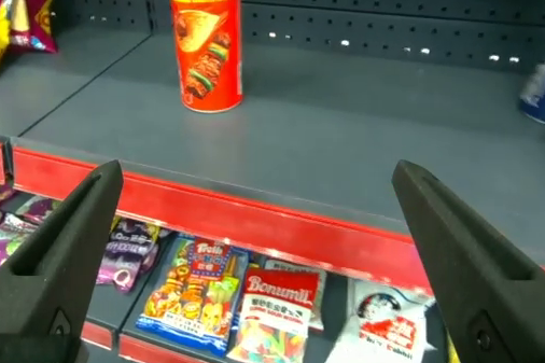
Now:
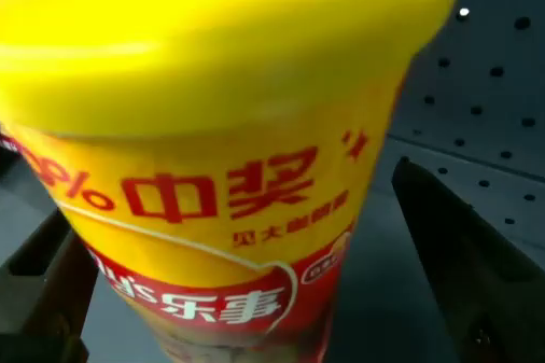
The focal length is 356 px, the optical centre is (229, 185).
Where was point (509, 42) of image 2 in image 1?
out of view
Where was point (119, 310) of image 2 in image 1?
[128, 93]
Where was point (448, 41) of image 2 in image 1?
out of view
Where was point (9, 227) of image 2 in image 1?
[34, 79]
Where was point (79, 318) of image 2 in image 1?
on the gripper
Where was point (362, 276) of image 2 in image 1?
[258, 69]
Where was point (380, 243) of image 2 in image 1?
[265, 59]
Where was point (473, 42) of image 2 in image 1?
out of view
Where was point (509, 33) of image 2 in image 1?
out of view
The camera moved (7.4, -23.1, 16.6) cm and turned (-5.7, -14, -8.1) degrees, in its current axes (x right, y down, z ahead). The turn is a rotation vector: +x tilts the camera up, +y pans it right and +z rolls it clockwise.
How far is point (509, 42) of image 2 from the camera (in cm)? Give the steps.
Same point in image 1: out of view, so can't triangulate
Depth ≈ 17.2 cm
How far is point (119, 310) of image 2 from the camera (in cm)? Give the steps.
Same point in image 1: (128, 93)
Lens distortion: small
Without the rotation = (128, 93) rotated by (5.7, 14, 8.1) degrees = (232, 51)
Disparity in y = 51 − 310 = -259 px
Pixels from centre = 51 − 185 = -134 px
Depth = (focal length × move down − pixels from centre × move ahead) ÷ disparity = (356 × (-23.1) − (-134) × 16.6) ÷ (-259) = (-8223.6 − (-2224.4)) ÷ (-259) = -5999.2 ÷ (-259) = 23.2 cm
